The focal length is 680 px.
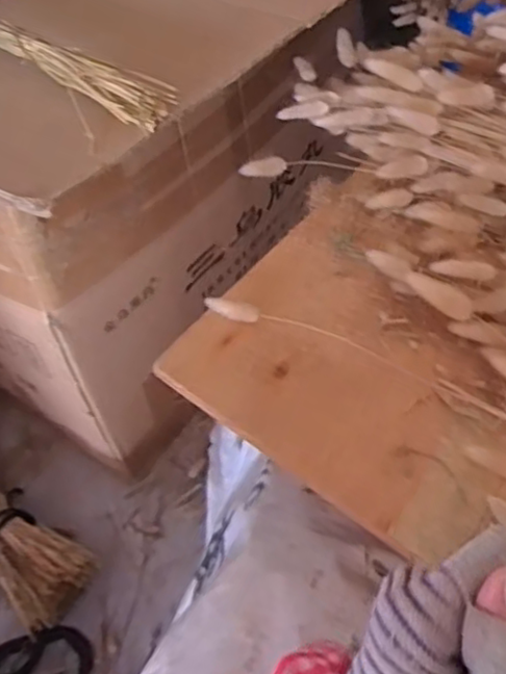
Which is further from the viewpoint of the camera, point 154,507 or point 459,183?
point 154,507

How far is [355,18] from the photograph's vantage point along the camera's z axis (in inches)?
43.42

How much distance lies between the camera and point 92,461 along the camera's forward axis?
3.857 feet

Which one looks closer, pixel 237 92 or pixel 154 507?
pixel 237 92

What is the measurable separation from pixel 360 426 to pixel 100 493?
2.504 feet

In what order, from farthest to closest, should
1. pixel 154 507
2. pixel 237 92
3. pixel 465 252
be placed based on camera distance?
1. pixel 154 507
2. pixel 237 92
3. pixel 465 252

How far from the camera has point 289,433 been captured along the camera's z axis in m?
0.497

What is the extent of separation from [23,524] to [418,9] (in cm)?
106.3

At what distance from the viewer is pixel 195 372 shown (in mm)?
530

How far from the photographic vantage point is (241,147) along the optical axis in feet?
3.084

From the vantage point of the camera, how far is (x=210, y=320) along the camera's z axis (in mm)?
553

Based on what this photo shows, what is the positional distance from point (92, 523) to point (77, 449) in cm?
11.1

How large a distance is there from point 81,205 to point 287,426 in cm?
39.8

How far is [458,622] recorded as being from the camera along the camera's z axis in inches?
10.20

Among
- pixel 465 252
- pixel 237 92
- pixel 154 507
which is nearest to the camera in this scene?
pixel 465 252

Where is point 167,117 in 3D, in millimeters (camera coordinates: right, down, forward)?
(-74, -189, 563)

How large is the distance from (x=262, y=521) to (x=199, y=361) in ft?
0.456

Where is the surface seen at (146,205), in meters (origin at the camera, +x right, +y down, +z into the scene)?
(-0.130, -0.168, 0.840)

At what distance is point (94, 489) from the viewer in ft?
3.858

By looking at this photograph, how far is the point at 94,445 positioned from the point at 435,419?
68.3cm

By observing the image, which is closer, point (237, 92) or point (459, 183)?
point (459, 183)

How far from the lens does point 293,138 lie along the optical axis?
43.69 inches

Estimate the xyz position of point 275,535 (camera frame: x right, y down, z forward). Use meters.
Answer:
(0.019, 0.139, 0.564)
